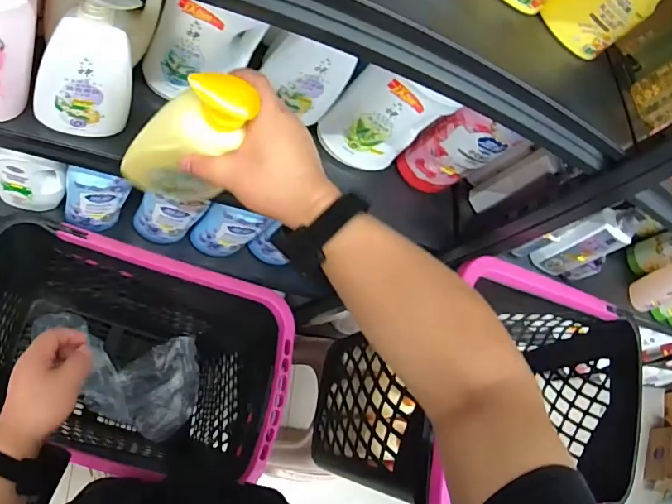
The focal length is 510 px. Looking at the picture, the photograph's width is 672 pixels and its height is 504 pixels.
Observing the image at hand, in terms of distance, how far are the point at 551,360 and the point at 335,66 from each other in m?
0.788

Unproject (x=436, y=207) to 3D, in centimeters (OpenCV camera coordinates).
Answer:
(16.1, -6.8, 79.6)

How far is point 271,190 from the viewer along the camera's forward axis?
404 mm

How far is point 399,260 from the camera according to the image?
0.382 metres

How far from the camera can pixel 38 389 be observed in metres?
0.383

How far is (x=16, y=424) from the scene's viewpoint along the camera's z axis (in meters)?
0.356

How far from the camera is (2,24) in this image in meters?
0.351

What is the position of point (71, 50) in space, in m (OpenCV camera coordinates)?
(-0.240, -0.193, 0.405)

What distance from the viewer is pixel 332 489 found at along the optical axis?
1984 millimetres

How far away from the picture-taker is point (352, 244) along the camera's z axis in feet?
1.299

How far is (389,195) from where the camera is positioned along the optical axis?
778mm

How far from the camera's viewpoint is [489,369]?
13.92 inches

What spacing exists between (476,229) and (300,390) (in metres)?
0.909

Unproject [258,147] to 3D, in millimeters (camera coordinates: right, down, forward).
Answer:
(-60, -82, 394)
